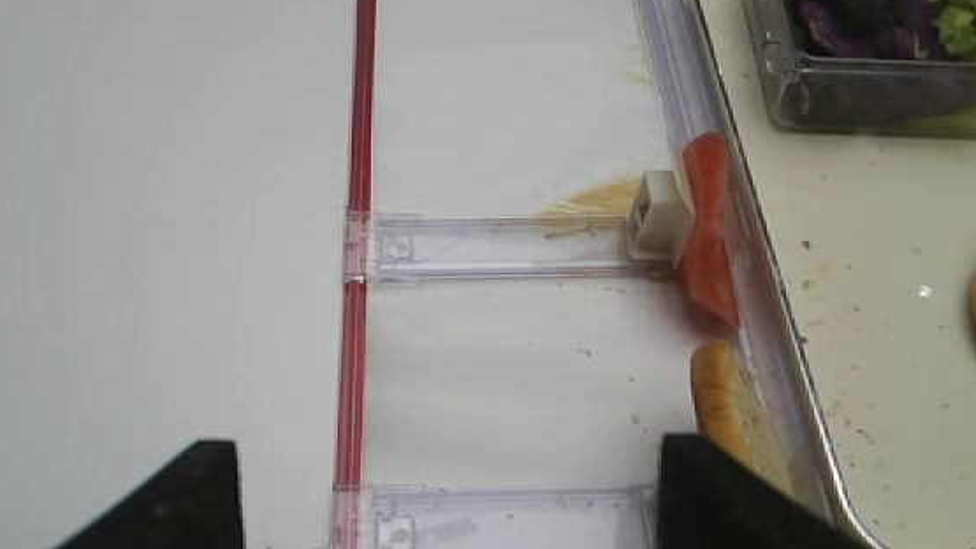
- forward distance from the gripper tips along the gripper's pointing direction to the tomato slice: 23.4 cm
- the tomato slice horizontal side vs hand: right
